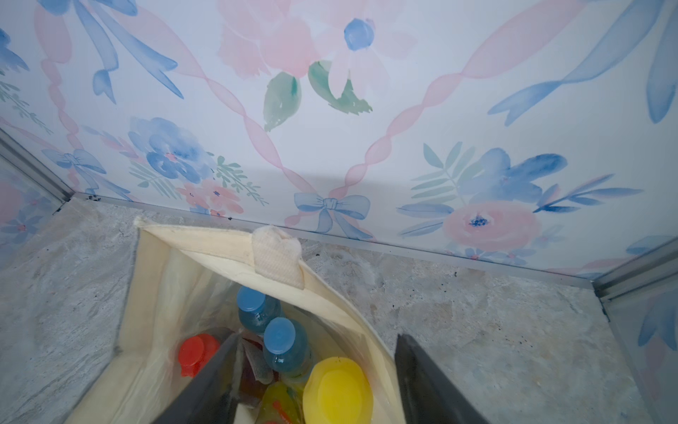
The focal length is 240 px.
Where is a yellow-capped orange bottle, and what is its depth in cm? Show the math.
Position in the image: (337, 389)
Edge pixels: (302, 390), (371, 390)
Apparent span = 371 - 302 = 69 px
True span ≈ 4.6 cm
Distance = focal length * true span / apparent span = 240 * 4.6 / 69 = 16.0 cm
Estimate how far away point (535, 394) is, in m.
0.332
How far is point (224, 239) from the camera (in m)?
0.166
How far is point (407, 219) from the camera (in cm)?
44.2
